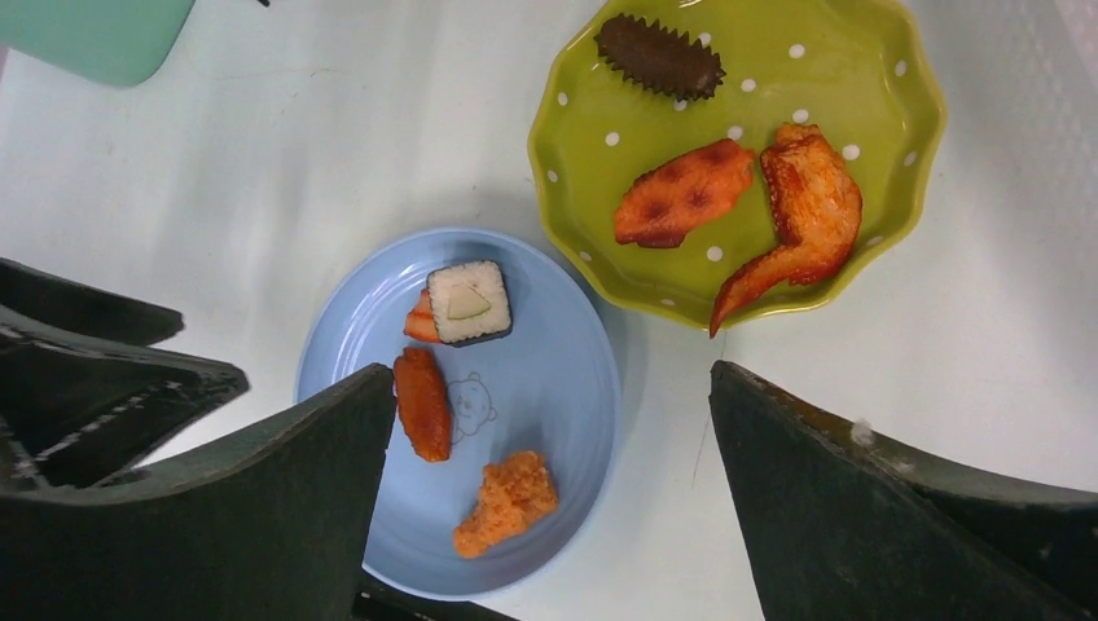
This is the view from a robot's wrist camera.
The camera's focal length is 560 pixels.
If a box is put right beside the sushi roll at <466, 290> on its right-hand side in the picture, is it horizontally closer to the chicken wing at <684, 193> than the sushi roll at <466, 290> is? yes
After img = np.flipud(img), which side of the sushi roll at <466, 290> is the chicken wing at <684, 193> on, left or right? right
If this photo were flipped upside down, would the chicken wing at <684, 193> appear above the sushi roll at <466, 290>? no
